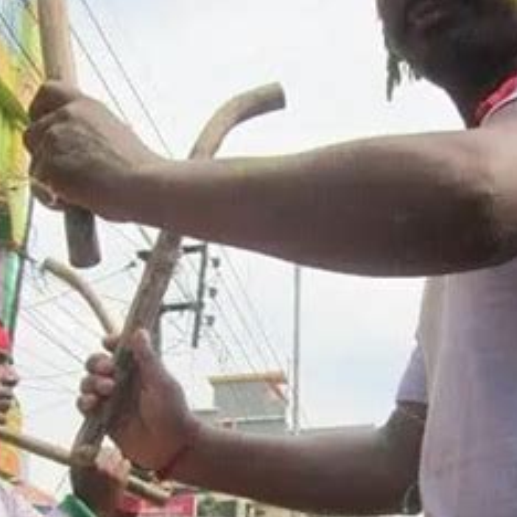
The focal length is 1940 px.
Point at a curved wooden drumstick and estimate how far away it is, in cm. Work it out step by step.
Position in the image: (166, 264)
Edge pixels: (78, 454), (259, 87)
Span in pixels = sqrt((259 - 78)**2 + (454 - 87)**2) = 409 px
Actual span ~ 40.9 cm
Distance from the camera = focal length * actual span / span in pixels = 1940 * 40.9 / 409 = 194.0 cm
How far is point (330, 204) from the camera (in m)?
1.47
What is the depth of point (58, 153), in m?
1.56
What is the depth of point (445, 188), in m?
1.44
